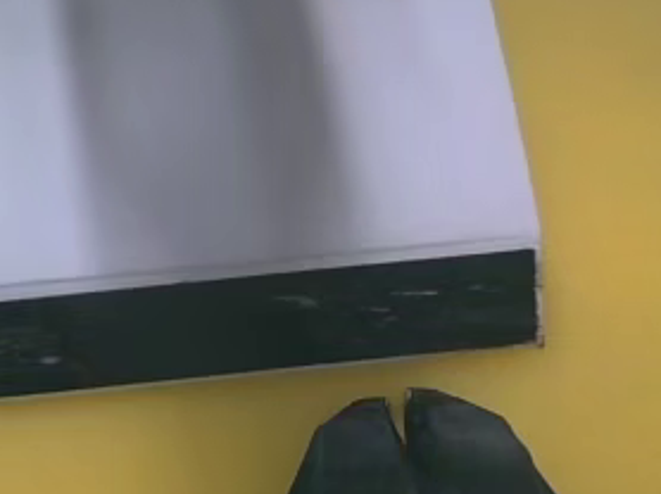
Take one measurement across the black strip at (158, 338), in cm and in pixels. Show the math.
Real size: about 1.1 cm
Edge pixels: (154, 288), (163, 381)
Apparent size = sqrt((163 - 154)^2 + (381 - 288)^2) = 93 px
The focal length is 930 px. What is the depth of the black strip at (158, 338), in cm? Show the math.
Distance = focal length * real size / apparent size = 930 * 1.1 / 93 = 11.0 cm
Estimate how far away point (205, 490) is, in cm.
9.5
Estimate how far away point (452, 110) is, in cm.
10.9
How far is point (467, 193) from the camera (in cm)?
10.5
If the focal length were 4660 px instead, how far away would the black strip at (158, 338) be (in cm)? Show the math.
Distance = focal length * real size / apparent size = 4660 * 1.1 / 93 = 55.1 cm
